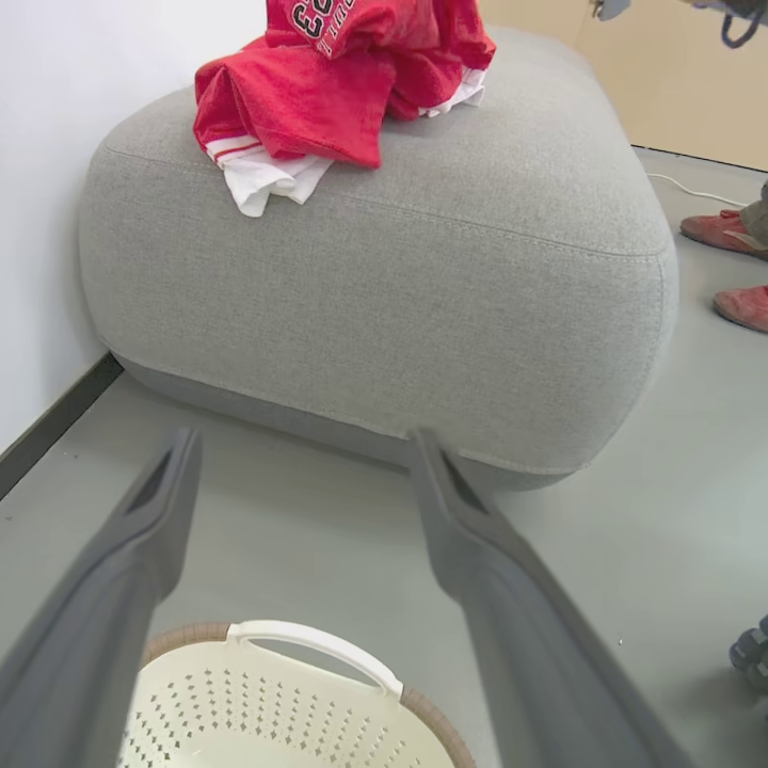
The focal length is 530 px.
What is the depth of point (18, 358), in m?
0.524
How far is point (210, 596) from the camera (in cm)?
49.3
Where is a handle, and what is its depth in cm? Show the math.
Pixel: (302, 636)
Endpoints: (240, 623), (397, 678)
Size in the image = √((397 - 240)² + (678 - 623)²) = 166 px
True size ≈ 9.9 cm
Depth = focal length · true size / size in the image = 530 · 9.9 / 166 = 31.6 cm
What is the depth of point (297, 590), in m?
0.505
